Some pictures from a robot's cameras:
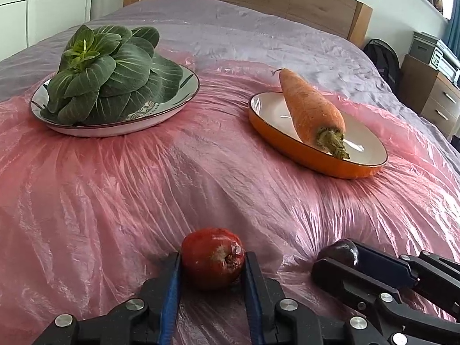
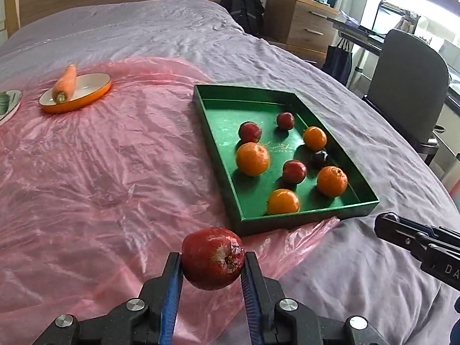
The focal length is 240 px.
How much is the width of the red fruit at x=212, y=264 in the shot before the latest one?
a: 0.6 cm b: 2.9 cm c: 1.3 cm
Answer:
b
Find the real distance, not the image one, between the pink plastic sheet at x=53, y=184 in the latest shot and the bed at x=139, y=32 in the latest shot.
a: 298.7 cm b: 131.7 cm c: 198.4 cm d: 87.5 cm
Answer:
d
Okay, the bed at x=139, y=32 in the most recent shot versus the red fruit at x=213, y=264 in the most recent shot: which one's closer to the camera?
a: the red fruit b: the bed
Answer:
a
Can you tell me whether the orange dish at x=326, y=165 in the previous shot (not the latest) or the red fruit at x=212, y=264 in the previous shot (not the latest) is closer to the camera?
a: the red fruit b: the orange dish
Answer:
a
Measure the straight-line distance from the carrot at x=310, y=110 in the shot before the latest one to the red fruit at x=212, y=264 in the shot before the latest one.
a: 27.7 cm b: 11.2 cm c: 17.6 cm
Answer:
c
